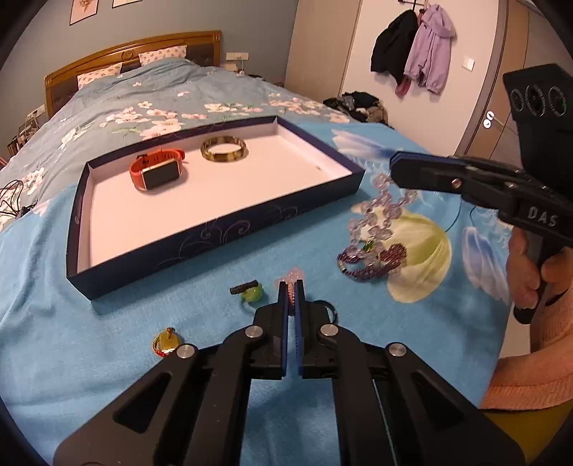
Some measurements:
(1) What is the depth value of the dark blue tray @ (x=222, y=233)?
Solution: It's about 0.160 m away.
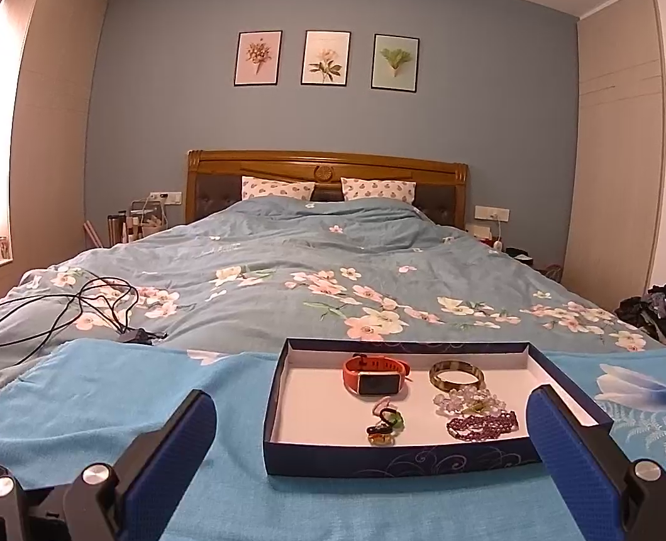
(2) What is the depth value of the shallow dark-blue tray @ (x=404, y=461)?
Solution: It's about 0.251 m away.
